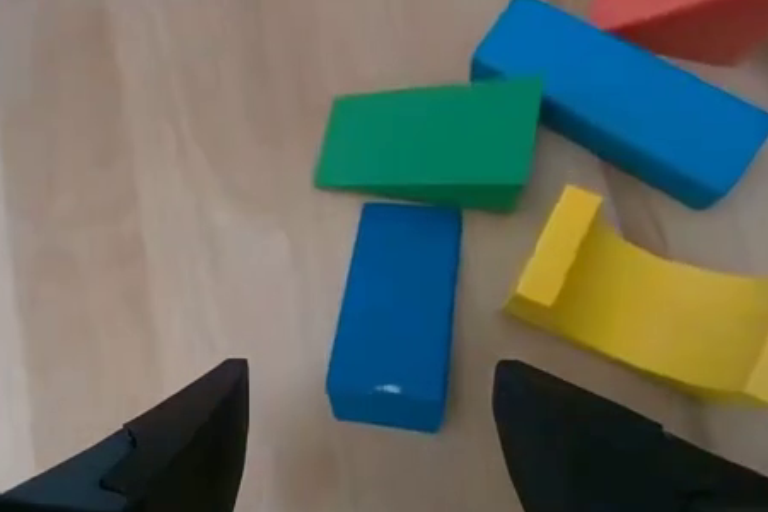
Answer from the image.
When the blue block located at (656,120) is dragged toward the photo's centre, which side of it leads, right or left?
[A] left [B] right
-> A
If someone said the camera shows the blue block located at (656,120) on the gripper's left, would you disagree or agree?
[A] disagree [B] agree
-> A
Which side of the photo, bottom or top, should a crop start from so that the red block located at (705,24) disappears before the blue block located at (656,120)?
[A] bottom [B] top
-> B
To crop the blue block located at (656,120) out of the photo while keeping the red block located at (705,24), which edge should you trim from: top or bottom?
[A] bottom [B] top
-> A
